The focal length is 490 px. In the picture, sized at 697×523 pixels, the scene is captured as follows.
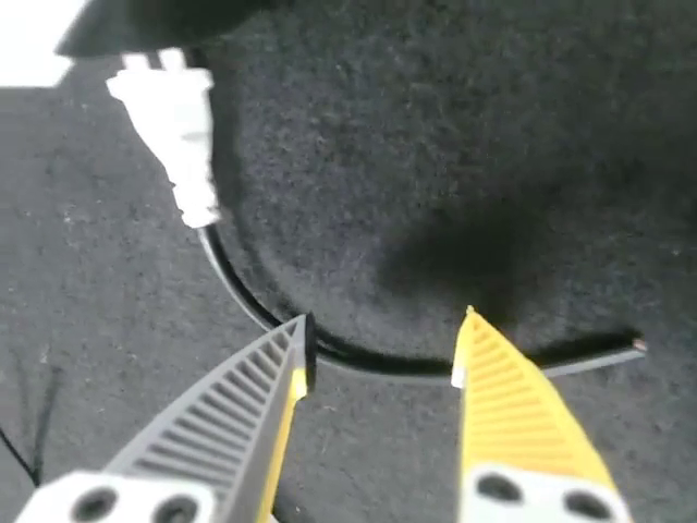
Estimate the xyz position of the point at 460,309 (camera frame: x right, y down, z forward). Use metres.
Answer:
(0.032, 0.014, 0.129)

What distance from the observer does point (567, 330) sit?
120 mm

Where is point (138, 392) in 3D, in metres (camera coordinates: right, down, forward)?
(-0.074, 0.051, 0.186)

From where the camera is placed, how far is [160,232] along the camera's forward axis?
16.0 centimetres

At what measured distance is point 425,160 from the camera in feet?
0.402

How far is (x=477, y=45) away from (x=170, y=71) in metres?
0.077

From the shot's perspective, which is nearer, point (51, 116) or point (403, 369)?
point (403, 369)

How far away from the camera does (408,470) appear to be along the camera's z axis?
14.8cm

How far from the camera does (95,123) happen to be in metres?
0.158

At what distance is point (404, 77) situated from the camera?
0.391ft

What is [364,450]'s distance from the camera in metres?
0.153

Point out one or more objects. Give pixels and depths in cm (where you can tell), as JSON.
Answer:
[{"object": "loose white plug", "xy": [170, 109], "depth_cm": 13.2}, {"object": "black cable", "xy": [358, 365]}]

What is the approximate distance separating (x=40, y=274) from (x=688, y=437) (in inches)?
8.29

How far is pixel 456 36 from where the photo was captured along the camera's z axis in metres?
0.112

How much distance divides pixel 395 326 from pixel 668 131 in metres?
0.077

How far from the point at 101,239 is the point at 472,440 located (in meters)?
0.139

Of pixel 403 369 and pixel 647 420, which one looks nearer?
pixel 647 420

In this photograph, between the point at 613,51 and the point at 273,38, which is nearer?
the point at 613,51
